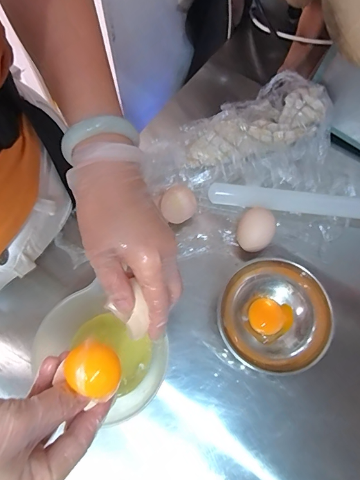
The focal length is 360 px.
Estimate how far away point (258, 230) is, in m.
0.407
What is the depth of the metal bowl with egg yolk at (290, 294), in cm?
38.2
